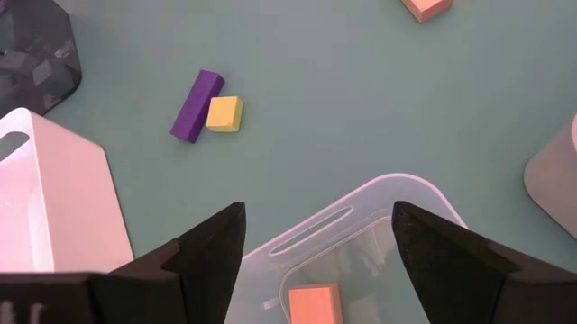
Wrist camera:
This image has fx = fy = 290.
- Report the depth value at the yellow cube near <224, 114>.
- 28.3 cm.
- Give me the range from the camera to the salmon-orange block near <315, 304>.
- 19.1 cm.
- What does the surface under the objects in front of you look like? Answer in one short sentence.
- It is a plain, flat, grey-green surface.
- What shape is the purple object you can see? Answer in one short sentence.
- It is a long, narrow rectangular block.
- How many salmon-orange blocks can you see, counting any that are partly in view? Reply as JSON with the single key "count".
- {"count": 2}
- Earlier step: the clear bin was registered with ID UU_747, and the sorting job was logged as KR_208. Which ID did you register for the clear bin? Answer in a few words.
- UU_747
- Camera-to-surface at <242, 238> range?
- 10.1 cm.
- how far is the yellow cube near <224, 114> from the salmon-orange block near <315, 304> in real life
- 18.6 cm.
